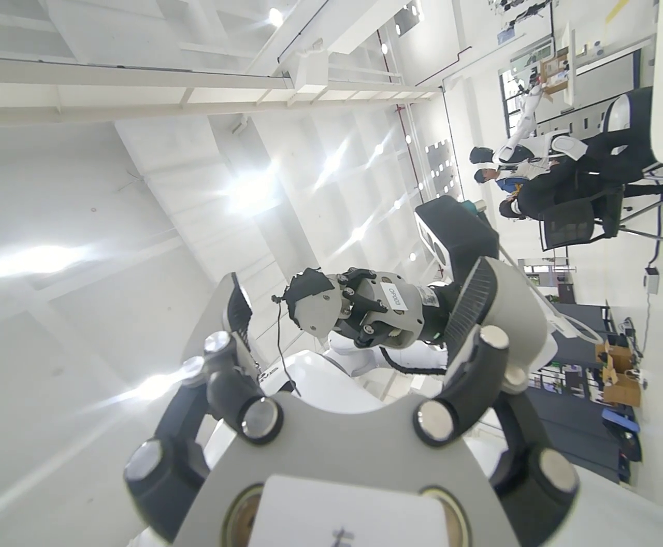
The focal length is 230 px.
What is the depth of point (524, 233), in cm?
631.2
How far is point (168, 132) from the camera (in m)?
4.129
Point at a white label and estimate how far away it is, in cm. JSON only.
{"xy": [298, 512], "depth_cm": 4.4}
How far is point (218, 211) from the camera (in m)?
4.776
